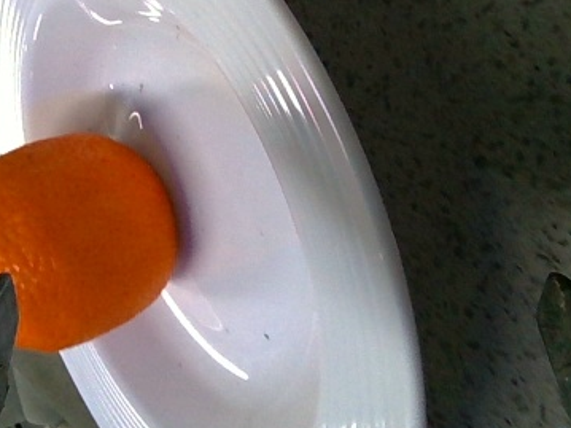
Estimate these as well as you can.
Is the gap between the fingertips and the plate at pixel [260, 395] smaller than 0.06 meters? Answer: No.
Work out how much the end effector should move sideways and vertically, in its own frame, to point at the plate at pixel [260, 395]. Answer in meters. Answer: 0.006 meters right, 0.091 meters down.
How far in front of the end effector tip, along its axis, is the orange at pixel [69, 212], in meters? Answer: 0.078 meters.
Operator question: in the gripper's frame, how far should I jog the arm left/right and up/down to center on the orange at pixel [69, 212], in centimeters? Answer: 5.1 centimeters left, 4.1 centimeters down.
